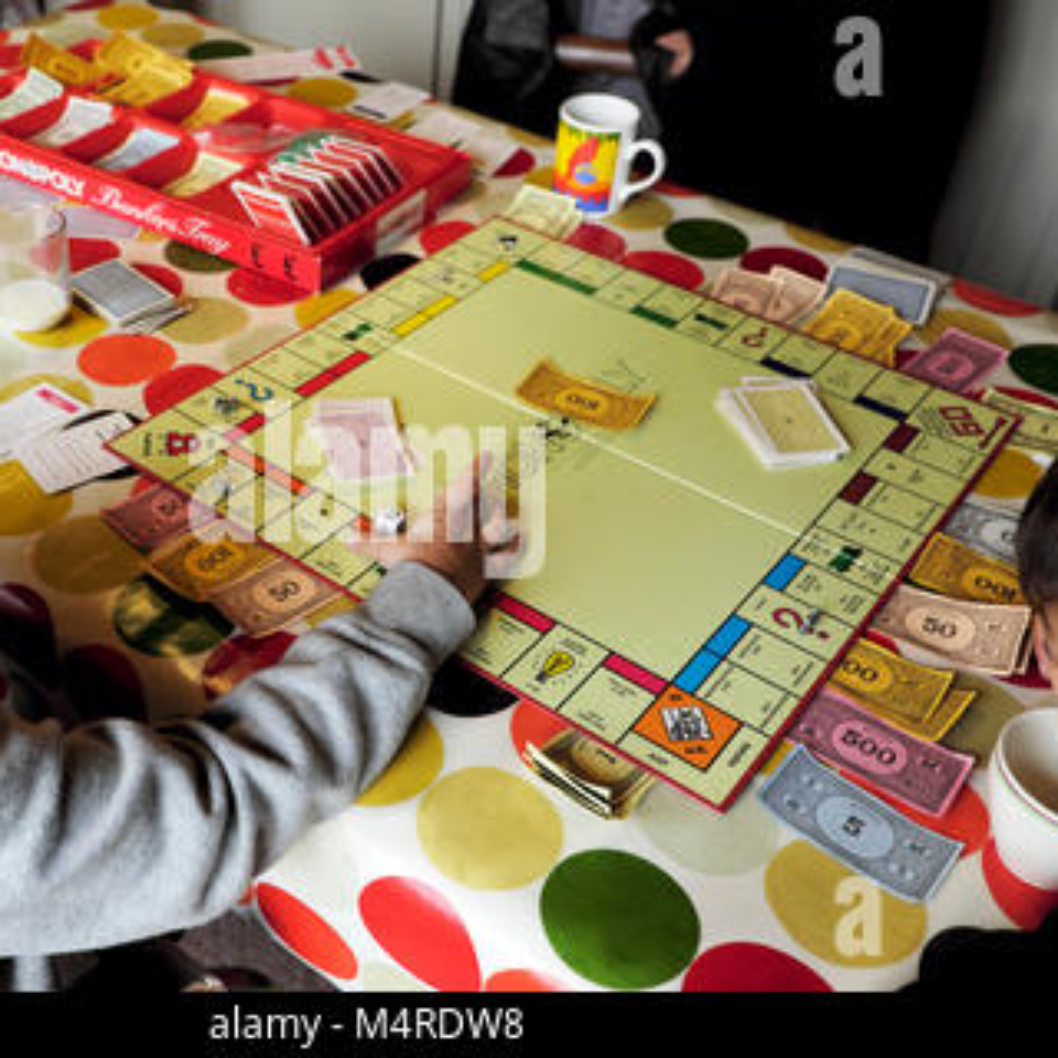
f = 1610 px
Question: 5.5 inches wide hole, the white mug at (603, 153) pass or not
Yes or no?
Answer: yes

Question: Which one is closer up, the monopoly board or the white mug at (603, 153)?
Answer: the monopoly board

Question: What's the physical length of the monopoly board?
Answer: about 18 inches

